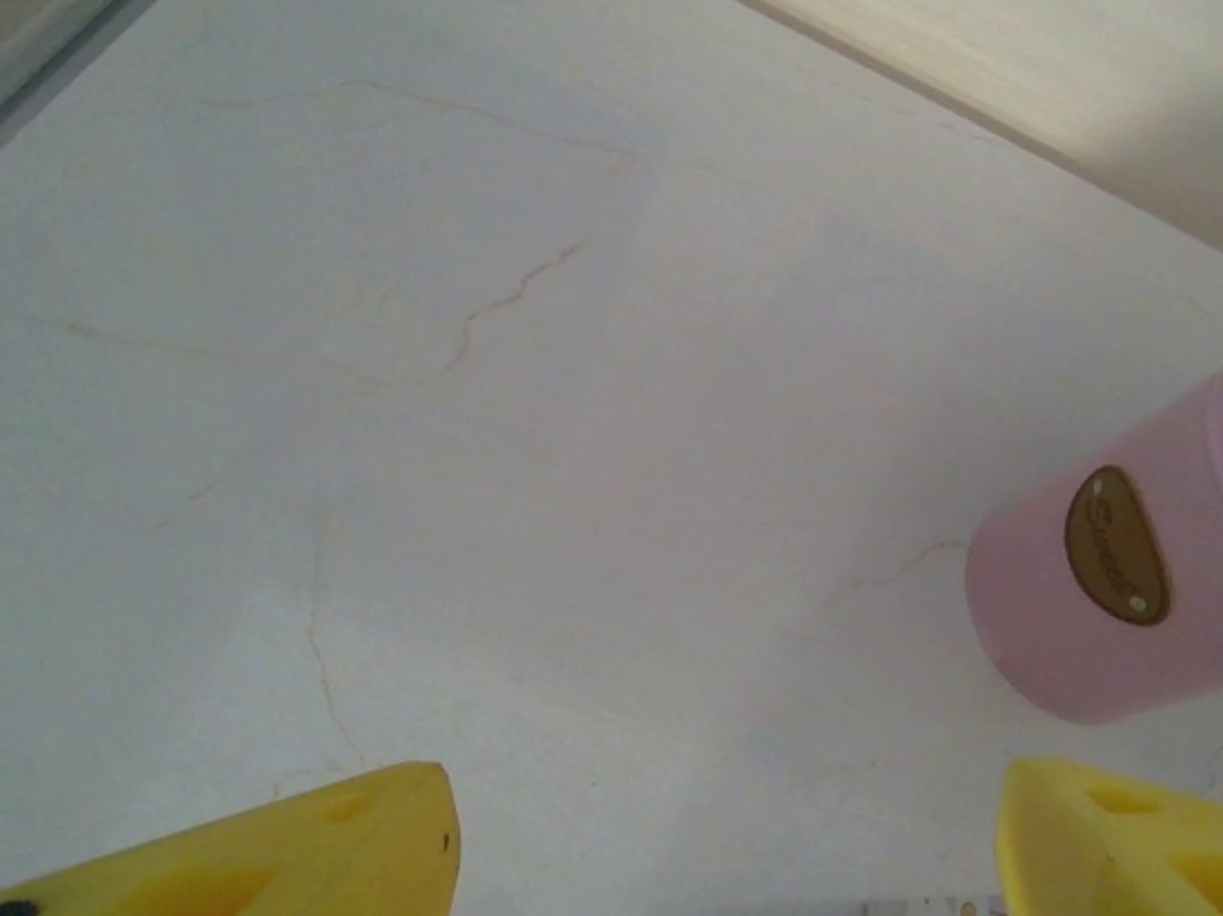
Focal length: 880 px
**If the image centre were the origin and the x-axis pointed right, would the pink cup's x value be negative or positive?**
Positive.

**If you had to point to where the pink cup isn't, would you point right or left of centre?**
Left.

